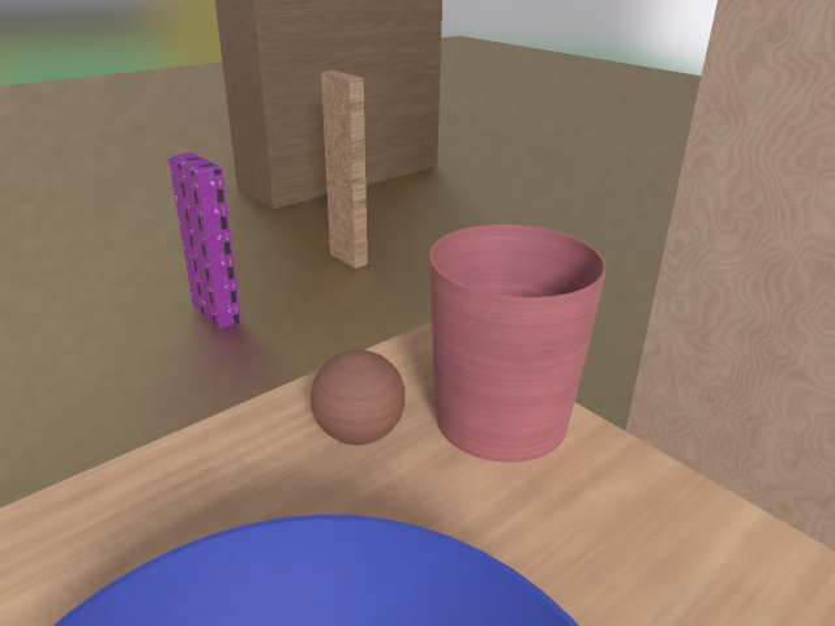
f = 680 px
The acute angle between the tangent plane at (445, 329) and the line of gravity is 3°.
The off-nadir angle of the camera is 60°.
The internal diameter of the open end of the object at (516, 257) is 0.07 m.
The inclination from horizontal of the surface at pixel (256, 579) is 61°.
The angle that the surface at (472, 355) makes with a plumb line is 3°.
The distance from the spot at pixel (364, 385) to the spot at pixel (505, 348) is 0.06 m.
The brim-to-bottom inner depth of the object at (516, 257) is 0.08 m.
